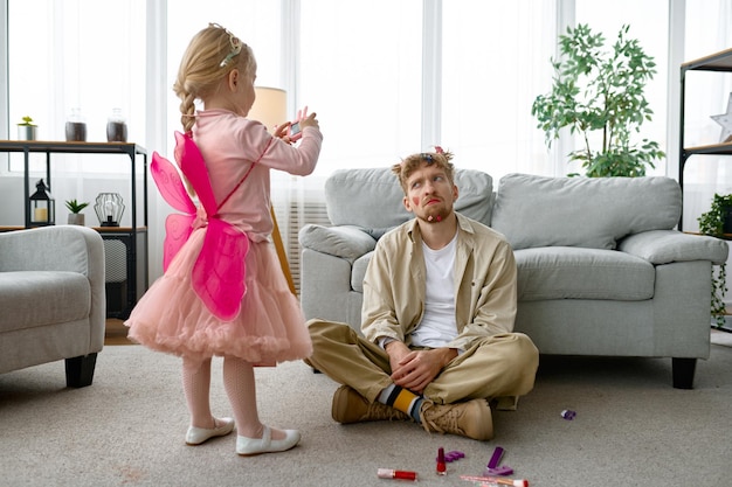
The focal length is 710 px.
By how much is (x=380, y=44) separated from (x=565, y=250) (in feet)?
8.17

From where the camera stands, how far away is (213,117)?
169 centimetres

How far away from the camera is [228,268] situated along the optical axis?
1636 mm

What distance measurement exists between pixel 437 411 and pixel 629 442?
497 millimetres

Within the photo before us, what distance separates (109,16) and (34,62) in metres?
0.52

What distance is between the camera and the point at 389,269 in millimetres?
2221

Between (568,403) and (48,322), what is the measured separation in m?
1.66

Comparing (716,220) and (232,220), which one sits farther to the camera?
(716,220)

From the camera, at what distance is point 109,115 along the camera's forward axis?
4.25 meters

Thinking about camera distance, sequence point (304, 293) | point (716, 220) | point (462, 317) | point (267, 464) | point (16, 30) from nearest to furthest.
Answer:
point (267, 464) < point (462, 317) < point (304, 293) < point (716, 220) < point (16, 30)

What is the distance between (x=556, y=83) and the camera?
4.59 meters

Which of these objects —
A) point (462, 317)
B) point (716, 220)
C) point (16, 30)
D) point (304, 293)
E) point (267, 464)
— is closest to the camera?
point (267, 464)

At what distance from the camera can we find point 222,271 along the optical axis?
1629 millimetres

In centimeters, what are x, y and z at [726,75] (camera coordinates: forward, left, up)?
(463, -236, 110)

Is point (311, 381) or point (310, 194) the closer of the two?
point (311, 381)

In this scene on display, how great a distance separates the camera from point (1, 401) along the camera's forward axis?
2.22m

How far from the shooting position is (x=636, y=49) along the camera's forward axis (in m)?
4.12

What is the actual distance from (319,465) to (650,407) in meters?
1.12

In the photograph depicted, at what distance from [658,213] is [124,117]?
9.23 feet

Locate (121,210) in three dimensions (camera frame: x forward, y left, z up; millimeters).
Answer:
(4277, 1483, 198)

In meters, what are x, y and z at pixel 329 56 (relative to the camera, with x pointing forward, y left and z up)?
(4.54, 0.24, 1.20)

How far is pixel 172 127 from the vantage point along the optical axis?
4.38 metres

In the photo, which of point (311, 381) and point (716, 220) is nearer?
point (311, 381)
